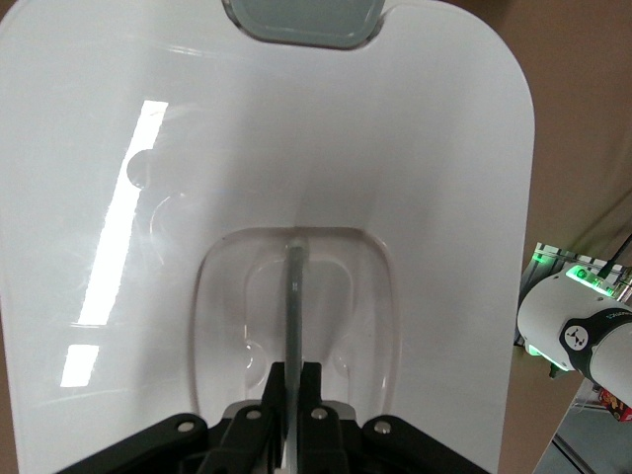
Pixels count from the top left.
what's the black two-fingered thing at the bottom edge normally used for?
It's a gripper, used for grasping and holding objects.

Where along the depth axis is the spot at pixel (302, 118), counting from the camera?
Around 0.166m

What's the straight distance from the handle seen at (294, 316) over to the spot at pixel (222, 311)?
Around 0.037m

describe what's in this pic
A black gripper is at a thin upright bar in a clear recessed part of a glossy white panel on a brown surface, with a white robotic device with green lights off to the right.

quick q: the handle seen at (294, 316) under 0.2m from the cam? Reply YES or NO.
YES

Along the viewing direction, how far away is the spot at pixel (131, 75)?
Around 0.146m

